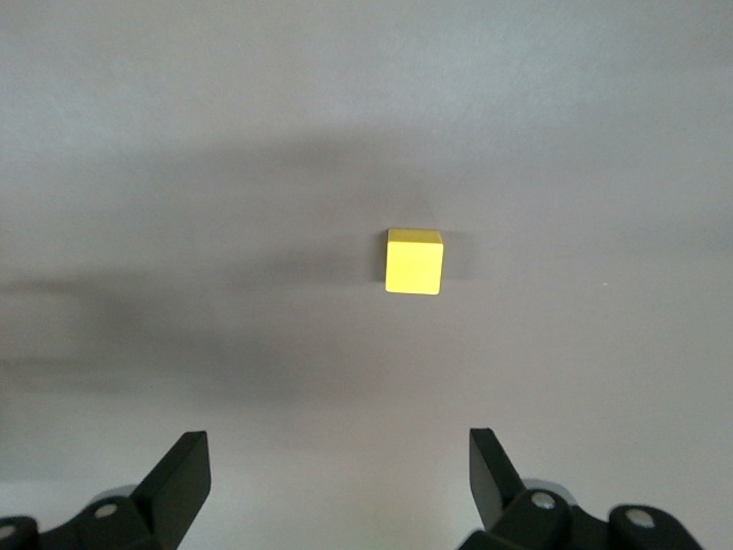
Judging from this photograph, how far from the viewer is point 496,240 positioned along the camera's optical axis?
43.3 cm

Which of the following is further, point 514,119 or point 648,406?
point 648,406

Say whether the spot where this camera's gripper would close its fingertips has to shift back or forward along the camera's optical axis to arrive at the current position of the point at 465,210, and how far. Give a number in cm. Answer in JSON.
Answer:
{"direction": "forward", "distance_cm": 26.1}

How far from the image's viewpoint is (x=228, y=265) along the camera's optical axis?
0.460 m

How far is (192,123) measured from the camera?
0.411m

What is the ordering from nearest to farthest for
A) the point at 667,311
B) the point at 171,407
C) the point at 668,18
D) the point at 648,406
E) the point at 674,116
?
the point at 668,18 → the point at 674,116 → the point at 667,311 → the point at 648,406 → the point at 171,407

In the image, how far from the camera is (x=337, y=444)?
20.93 inches

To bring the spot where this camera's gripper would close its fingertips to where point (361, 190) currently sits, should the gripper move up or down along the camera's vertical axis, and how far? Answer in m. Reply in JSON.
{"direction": "up", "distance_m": 0.142}

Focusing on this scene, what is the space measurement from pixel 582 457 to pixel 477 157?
373 mm

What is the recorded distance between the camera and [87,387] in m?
0.527

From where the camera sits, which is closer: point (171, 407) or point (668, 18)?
point (668, 18)

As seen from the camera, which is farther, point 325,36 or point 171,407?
point 171,407

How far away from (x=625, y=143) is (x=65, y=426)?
27.60 inches

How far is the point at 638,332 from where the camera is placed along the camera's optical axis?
17.99 inches

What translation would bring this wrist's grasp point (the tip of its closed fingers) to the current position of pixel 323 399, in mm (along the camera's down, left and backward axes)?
(81, 42, -347)

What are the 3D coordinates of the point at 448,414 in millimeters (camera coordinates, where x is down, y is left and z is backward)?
(157, -91, -507)

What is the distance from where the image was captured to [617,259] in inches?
16.98

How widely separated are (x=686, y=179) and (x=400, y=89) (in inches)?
10.77

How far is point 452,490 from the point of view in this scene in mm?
546

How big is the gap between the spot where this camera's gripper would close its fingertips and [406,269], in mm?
249

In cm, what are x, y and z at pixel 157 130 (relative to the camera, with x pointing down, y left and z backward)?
(-13.9, 20.0, -41.6)

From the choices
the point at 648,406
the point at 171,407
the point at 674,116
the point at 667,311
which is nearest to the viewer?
the point at 674,116

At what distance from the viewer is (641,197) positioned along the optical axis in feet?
1.342

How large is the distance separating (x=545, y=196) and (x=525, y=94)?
0.094 meters

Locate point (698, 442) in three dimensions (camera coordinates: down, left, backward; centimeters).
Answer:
(18.9, -37.4, -49.9)

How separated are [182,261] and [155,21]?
0.728 ft

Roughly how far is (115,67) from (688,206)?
544mm
